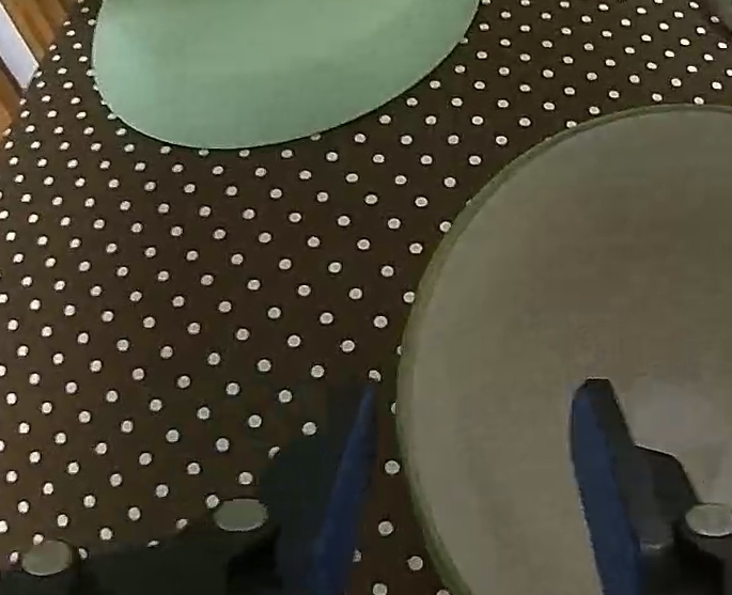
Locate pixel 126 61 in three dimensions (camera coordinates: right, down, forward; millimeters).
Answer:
(-100, -91, 242)

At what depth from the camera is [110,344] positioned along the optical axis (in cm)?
20.3

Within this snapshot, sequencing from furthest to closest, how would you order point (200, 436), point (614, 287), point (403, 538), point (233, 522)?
point (200, 436)
point (403, 538)
point (614, 287)
point (233, 522)

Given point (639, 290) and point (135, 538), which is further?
point (135, 538)

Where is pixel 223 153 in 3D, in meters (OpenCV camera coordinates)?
(-0.052, -0.050, 0.229)

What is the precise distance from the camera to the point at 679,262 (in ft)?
0.441

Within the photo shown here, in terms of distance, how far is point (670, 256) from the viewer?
134 millimetres

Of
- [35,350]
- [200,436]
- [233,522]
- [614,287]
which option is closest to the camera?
[233,522]

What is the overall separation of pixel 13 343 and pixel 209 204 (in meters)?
0.087

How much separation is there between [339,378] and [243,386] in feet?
0.095

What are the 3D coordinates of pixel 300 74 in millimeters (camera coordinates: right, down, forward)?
(-25, -78, 223)

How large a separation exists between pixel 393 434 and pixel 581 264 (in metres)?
0.074

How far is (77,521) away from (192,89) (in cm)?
15.4

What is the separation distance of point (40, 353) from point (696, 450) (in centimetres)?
20.0

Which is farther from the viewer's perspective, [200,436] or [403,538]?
[200,436]

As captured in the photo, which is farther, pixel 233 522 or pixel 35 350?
pixel 35 350

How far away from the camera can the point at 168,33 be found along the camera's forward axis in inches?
9.33

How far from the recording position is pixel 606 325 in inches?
5.33

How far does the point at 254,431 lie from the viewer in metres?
0.184

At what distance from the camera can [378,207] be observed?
210mm

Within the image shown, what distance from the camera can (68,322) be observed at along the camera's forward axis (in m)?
0.209

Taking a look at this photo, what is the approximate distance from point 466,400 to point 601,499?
0.034m

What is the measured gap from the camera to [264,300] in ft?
0.660
